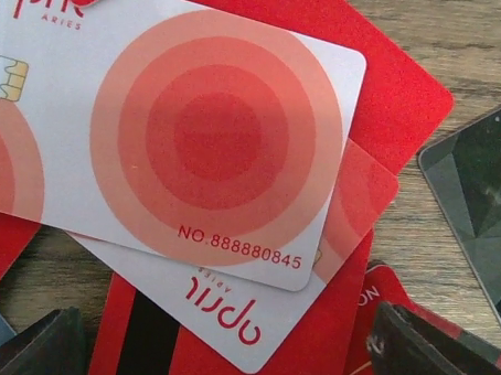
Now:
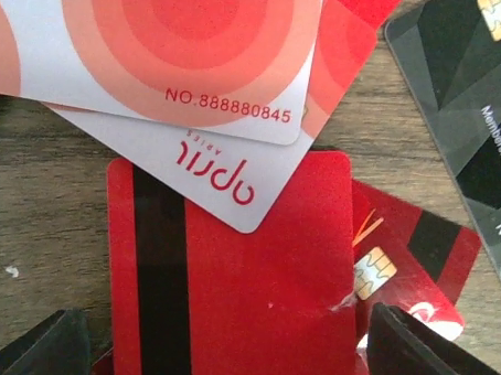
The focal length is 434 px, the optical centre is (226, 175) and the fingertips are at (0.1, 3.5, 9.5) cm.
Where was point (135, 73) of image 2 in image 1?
[150, 209]
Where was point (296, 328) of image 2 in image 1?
out of view
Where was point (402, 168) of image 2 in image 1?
[438, 294]
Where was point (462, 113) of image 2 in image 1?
out of view
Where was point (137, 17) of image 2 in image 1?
[158, 156]
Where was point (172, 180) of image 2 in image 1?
[179, 313]
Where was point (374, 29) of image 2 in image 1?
[398, 171]
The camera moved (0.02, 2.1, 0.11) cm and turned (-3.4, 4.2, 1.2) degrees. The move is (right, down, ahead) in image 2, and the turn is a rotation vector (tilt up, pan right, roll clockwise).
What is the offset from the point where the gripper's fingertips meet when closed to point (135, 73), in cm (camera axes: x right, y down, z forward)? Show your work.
Match in image 1: (150, 209)
Lens distortion: small
Corrected for the turn = (150, 209) rotated by (3.4, -4.2, -1.2) degrees = (117, 185)
Disparity in y = 185 - 73 = 112 px
Pixels from centre = 185 - 175 = 10 px
Depth = (focal length * move down - pixels from centre * move ahead) / disparity = (434 * 2.1 - 10 * 0.11) / 112 = (911.4 - 1.1) / 112 = 910.3 / 112 = 8.1 cm
Right of the camera = (x - centre x) * depth / focal length = (135 - 226) * 8.1 / 434 = -1.7 cm
Down from the camera = (y - centre y) * depth / focal length = (73 - 175) * 8.1 / 434 = -1.9 cm
Offset = (right, down, depth) - fingertips = (-1.7, -1.9, 8.1) - (0.1, 3.5, 9.5) = (-1.8, -5.4, -1.4) cm
Between the fingers? no
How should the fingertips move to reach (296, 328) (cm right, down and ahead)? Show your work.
Match in image 1: out of view, so can't triangulate
Depth ≈ 9.9 cm
Right of the camera = (x - centre x) * depth / focal length = (296 - 226) * 9.9 / 434 = 1.6 cm
Down from the camera = (y - centre y) * depth / focal length = (328 - 175) * 9.9 / 434 = 3.5 cm
Offset = (right, down, depth) - fingertips = (1.6, 3.5, 9.9) - (0.1, 3.5, 9.5) = (1.5, 0.0, 0.4) cm
Between the fingers? yes
